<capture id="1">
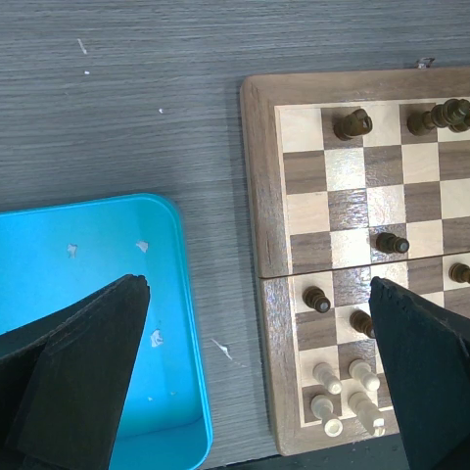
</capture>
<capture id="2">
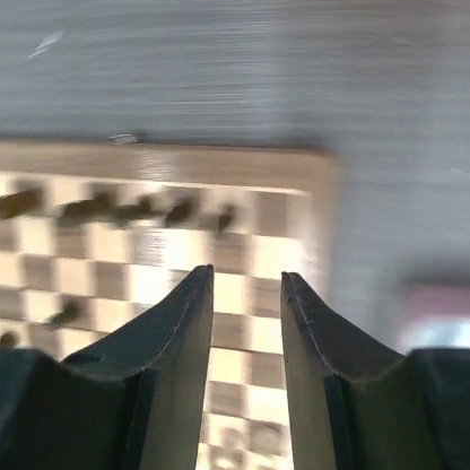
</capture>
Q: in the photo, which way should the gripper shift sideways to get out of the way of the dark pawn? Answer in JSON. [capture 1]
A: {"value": "left"}
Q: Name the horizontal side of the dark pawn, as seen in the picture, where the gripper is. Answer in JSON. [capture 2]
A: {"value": "right"}
